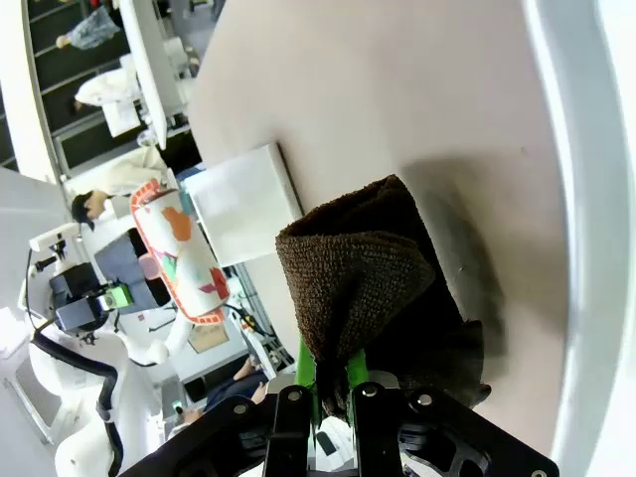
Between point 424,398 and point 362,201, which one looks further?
point 362,201

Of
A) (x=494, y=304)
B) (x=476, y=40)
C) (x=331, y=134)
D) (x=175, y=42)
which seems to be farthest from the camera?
(x=175, y=42)

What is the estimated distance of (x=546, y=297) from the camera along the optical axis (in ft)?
0.468

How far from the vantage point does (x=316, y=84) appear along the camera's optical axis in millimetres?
244

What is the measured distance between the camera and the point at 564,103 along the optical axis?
0.262 ft

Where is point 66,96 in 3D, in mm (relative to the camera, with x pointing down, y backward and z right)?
(-2563, -4779, -4329)

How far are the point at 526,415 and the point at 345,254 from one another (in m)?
0.166

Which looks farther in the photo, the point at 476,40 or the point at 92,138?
the point at 92,138

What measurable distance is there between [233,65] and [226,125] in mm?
133

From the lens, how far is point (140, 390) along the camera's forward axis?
471.8 centimetres

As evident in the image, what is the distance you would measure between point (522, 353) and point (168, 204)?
0.270m

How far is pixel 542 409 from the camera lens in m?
0.164

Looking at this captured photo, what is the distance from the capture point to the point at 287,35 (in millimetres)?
245

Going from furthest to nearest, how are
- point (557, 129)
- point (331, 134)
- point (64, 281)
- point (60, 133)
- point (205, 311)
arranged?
point (60, 133) → point (64, 281) → point (205, 311) → point (331, 134) → point (557, 129)

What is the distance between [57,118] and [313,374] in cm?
693.3

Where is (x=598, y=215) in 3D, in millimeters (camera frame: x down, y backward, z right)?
(-10, -89, 88)

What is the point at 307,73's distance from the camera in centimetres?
24.6

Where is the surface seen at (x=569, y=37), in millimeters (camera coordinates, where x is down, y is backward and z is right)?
(-60, -73, 72)

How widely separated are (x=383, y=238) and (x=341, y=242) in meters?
0.015

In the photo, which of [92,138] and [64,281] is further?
[92,138]

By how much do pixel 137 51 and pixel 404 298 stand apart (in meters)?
1.765

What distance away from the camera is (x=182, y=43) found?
387.6 centimetres

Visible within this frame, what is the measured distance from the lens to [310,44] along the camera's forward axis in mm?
225
